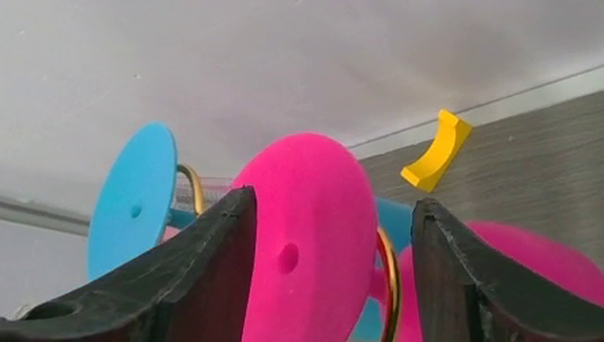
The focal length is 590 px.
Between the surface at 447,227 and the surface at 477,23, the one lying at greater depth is the surface at 477,23.
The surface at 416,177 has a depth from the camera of 21.6 inches.
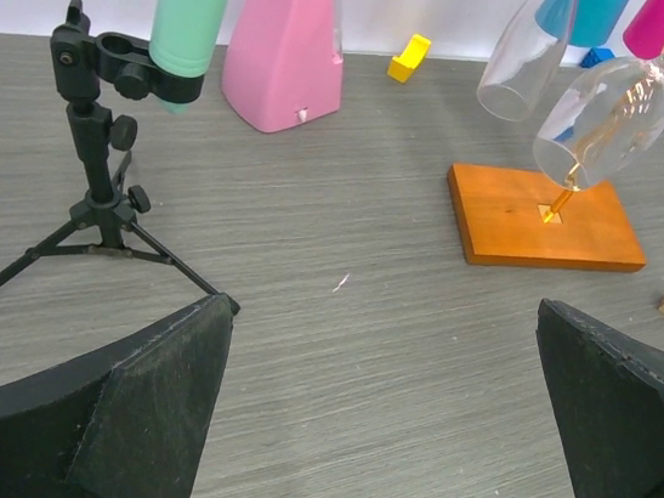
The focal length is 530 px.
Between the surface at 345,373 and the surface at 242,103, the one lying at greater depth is the surface at 242,103.
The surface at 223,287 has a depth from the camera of 17.8 inches.
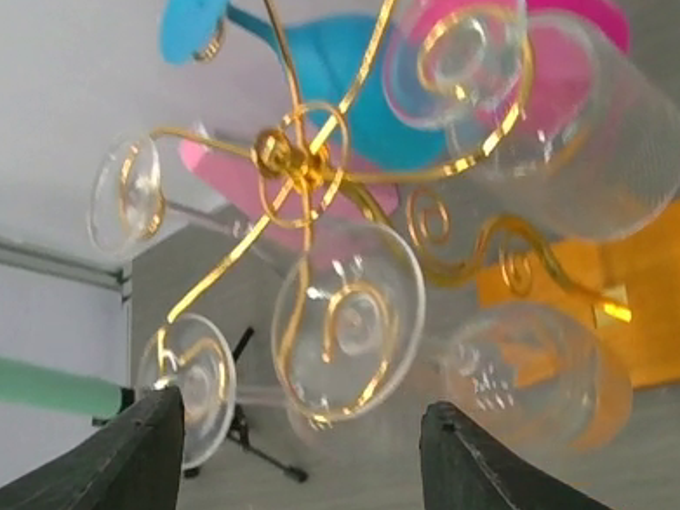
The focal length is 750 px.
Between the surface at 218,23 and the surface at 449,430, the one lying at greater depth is the surface at 218,23.
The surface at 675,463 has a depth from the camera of 19.5 inches.
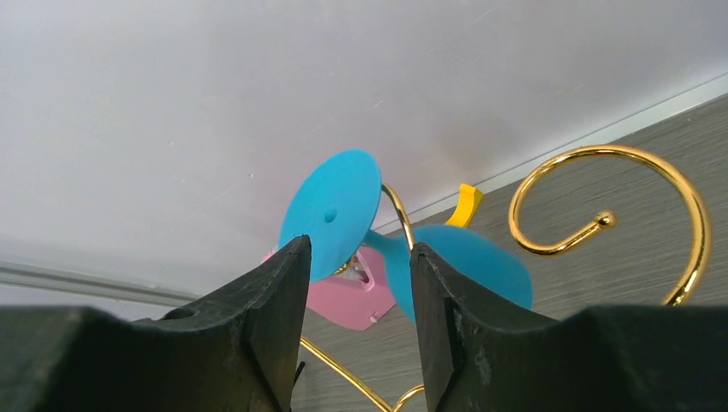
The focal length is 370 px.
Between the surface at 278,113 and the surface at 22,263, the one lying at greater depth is the surface at 22,263.
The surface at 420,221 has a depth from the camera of 22.7 inches.
